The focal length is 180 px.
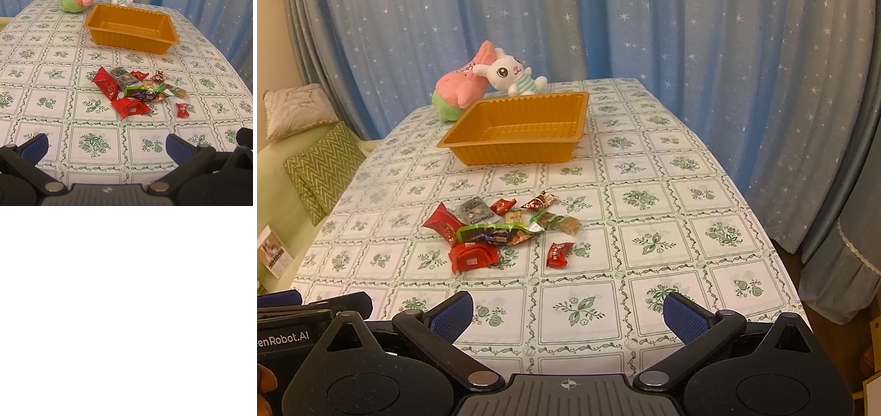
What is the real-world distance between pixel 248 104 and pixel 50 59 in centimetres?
56.2

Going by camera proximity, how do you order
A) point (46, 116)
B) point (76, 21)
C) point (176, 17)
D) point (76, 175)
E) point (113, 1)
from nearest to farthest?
point (76, 175), point (46, 116), point (76, 21), point (113, 1), point (176, 17)

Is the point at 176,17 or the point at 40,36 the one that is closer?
the point at 40,36

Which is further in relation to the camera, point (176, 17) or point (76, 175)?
point (176, 17)

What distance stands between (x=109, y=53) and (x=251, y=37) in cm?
112.5

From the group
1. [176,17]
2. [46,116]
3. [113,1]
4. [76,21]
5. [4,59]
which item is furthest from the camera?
[176,17]

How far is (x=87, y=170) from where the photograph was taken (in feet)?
0.868

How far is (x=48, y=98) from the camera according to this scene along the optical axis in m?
0.345

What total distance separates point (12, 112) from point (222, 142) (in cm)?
43.4

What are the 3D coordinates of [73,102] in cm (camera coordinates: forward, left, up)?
(35.2, 10.6, 0.1)

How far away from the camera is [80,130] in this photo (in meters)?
0.311

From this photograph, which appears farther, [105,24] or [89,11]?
[89,11]

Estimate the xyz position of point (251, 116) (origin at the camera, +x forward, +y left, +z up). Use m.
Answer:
(0.404, -0.342, -0.042)

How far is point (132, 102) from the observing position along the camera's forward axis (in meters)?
0.341

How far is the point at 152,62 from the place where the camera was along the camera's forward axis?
0.485 meters

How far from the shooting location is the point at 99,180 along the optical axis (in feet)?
0.845

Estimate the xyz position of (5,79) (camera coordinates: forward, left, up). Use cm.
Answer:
(35.7, 28.5, 5.3)

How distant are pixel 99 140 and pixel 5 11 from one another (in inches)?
54.78

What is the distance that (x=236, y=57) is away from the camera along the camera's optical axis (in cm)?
113.7

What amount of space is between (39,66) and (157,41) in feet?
1.045

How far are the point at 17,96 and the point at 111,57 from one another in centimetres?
26.0

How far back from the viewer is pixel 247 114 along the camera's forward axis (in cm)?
40.5

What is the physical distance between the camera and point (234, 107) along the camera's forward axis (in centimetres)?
41.7
